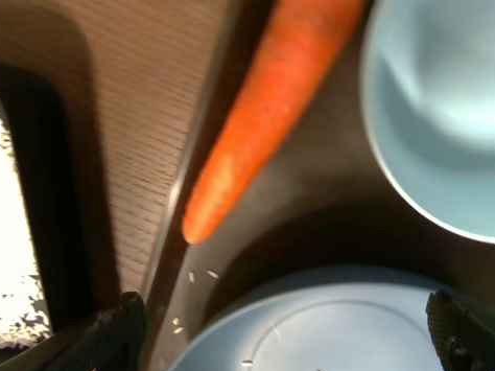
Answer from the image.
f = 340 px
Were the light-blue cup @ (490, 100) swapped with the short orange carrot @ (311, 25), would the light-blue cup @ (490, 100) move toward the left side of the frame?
yes
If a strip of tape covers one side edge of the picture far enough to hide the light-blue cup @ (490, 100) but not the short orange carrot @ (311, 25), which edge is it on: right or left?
right
